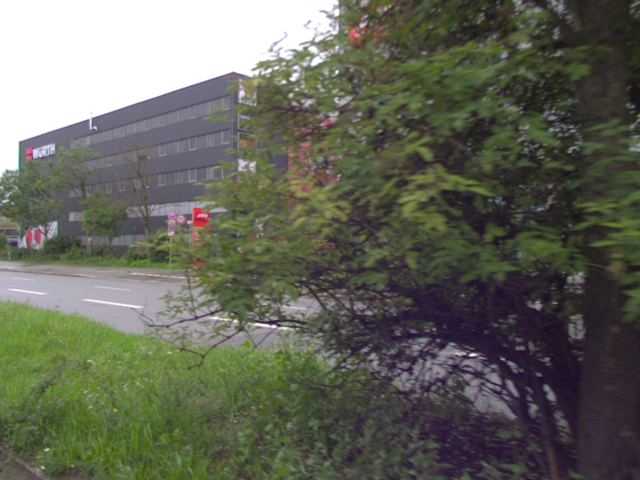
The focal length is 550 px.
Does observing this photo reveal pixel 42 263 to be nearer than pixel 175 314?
No

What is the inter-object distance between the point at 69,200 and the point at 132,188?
4787 millimetres

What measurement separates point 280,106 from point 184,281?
21658mm

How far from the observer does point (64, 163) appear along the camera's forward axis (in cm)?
4203

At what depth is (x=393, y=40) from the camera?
1628mm

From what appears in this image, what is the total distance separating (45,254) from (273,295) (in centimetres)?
3614

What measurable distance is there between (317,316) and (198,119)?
29.0 meters

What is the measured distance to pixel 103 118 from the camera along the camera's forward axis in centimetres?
4695

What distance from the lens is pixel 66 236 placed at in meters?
46.9

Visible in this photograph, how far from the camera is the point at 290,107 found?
298cm

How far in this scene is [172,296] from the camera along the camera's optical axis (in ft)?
52.7

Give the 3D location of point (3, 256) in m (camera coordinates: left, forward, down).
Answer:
(29.92, 51.53, 1.57)

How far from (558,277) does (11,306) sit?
859 cm

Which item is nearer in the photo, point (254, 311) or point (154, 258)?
point (254, 311)

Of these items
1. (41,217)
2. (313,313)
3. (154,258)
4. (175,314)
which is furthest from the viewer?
(41,217)

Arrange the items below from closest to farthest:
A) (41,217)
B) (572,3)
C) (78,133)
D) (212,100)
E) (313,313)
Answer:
(572,3) → (212,100) → (313,313) → (41,217) → (78,133)

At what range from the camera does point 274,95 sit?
9.25 ft

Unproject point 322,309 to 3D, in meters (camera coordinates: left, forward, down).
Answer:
(-0.04, 13.13, 1.60)

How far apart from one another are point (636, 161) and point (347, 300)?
549 inches

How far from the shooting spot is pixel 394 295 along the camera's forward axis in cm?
1661

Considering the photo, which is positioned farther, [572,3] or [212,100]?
[212,100]

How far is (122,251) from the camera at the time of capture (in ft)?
146

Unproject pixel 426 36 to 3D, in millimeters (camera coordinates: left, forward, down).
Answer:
(-317, 1647, -591)
